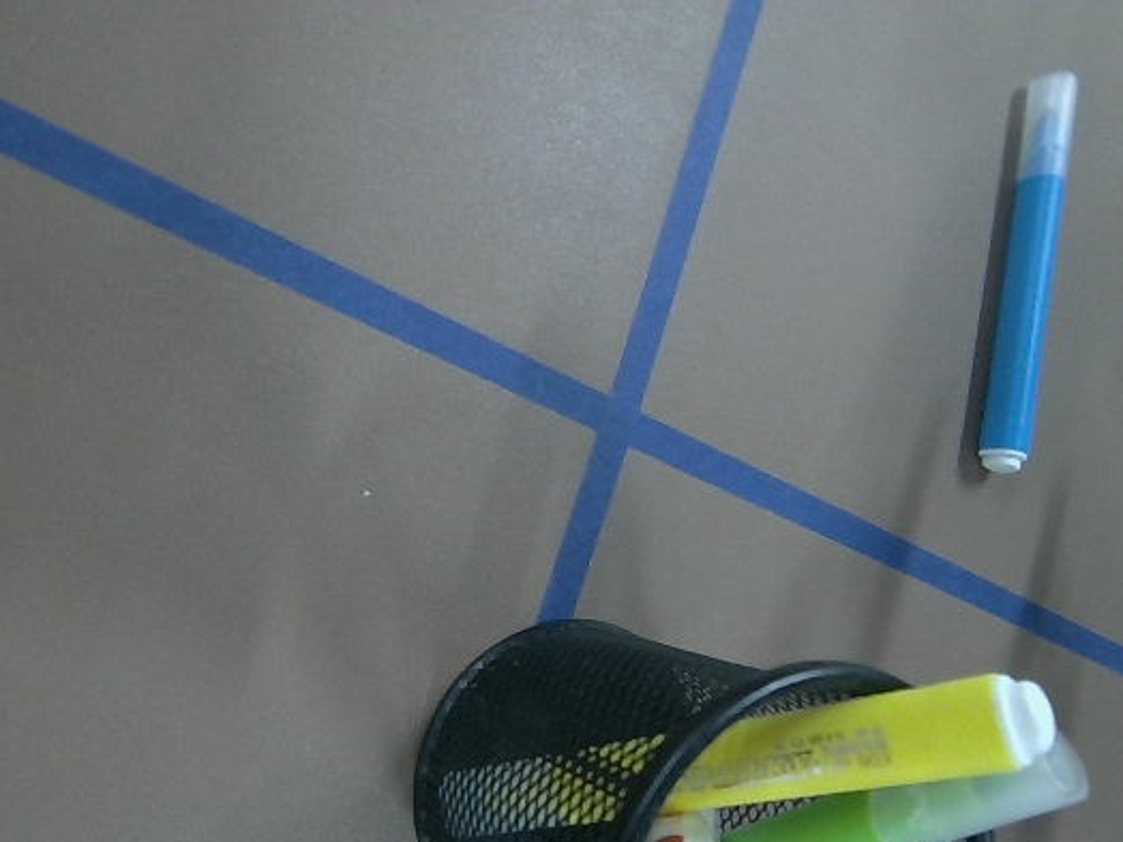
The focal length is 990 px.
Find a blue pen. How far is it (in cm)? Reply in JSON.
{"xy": [1042, 166], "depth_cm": 32.1}
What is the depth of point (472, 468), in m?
0.24
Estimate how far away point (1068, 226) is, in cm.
34.7
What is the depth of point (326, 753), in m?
0.23
